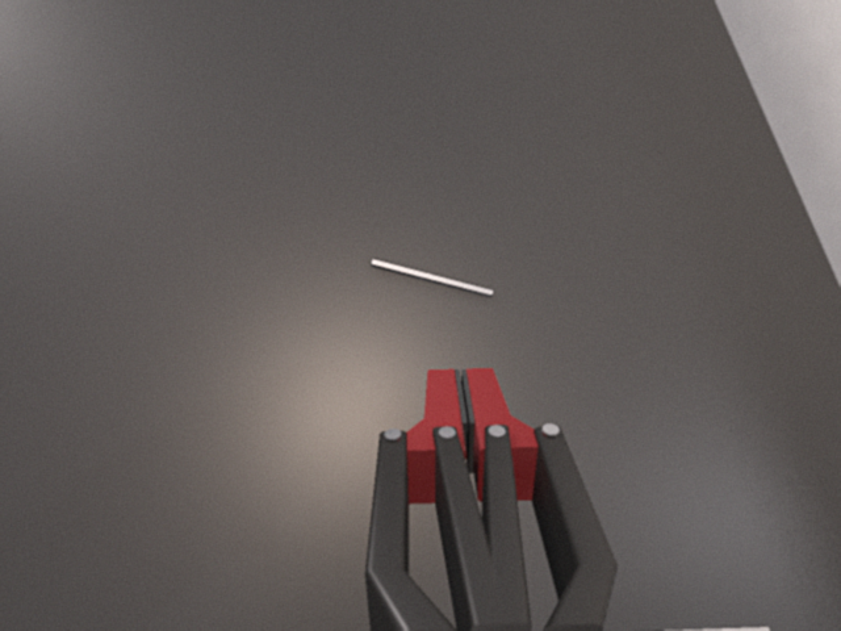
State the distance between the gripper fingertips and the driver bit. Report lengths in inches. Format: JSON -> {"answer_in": 2.9}
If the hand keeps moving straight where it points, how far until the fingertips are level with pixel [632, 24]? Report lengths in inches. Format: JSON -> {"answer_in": 7.5}
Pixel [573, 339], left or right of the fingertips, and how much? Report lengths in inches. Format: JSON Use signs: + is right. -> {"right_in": 2.3}
